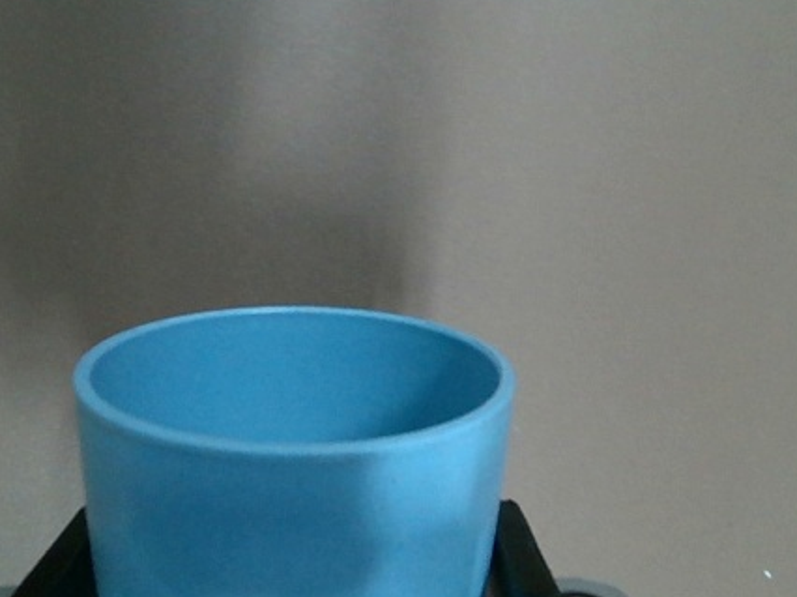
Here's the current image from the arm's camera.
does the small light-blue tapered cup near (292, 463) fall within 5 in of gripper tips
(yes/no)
yes
